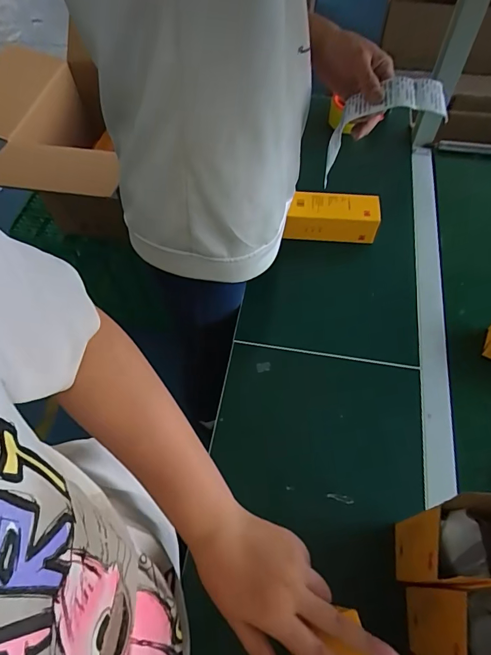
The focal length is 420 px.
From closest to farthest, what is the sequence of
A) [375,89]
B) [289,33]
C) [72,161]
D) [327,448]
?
[289,33], [375,89], [327,448], [72,161]

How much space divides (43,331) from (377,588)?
48.8 centimetres

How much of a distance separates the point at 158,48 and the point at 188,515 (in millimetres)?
466

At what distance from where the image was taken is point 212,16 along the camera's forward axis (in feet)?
1.268

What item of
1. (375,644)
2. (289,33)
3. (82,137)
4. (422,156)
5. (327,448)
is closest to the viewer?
(375,644)

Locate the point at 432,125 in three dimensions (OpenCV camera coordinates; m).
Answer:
(0.402, -0.435, 0.894)

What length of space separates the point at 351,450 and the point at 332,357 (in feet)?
0.484

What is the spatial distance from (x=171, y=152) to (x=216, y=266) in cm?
15.3

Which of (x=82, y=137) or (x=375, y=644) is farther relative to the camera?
(x=82, y=137)

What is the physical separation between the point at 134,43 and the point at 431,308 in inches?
23.08

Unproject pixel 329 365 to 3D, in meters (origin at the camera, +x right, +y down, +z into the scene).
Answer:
(0.133, 0.059, 0.657)

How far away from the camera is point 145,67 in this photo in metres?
0.474

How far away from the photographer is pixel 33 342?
0.287 meters

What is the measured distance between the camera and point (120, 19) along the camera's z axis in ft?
1.326

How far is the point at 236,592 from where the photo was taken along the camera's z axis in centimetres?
33.8

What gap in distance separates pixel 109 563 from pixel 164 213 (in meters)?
0.422

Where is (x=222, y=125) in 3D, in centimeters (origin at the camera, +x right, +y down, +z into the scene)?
(-2.3, -21.0, 43.3)

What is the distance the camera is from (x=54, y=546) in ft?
0.568

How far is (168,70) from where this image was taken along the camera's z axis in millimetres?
482

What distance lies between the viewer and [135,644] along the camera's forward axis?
11.91 inches

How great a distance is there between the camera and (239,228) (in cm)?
52.1

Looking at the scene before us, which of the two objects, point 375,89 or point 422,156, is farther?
point 422,156

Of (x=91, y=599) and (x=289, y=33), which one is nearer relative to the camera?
(x=91, y=599)
